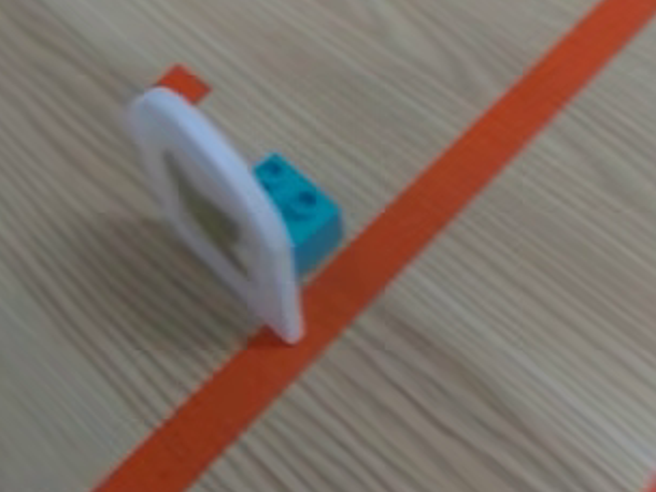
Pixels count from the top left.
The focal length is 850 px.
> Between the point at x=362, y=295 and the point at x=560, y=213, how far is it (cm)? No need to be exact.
7 cm
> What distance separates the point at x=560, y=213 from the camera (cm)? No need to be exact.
27 cm
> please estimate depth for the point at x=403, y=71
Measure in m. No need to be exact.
0.30 m
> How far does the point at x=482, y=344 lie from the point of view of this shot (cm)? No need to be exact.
25 cm
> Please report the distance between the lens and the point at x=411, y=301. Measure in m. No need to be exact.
0.26 m
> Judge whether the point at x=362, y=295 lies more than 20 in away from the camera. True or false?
false
